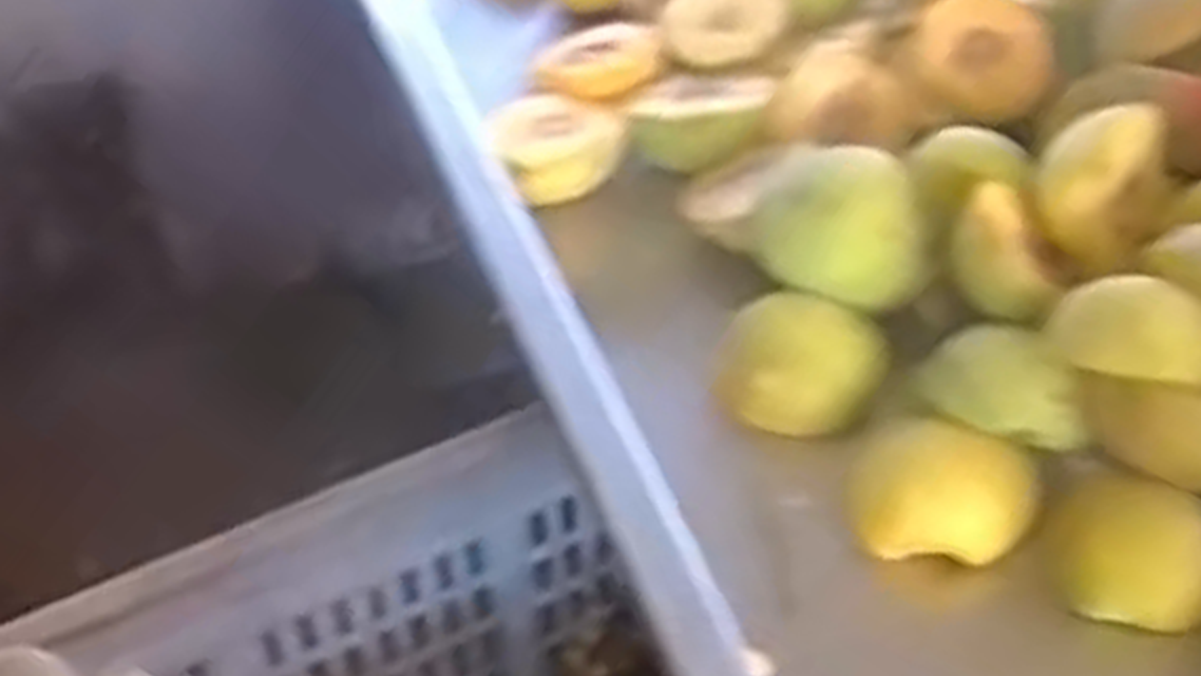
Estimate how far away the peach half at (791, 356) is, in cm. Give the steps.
Endpoints: (716, 363), (888, 363)
Actual size: about 6.4 cm
Size in the image = 888 - 716 = 172 px
Focal length: about 1560 px
Distance = focal length * actual size / size in the image = 1560 * 6.4 / 172 = 58.0 cm
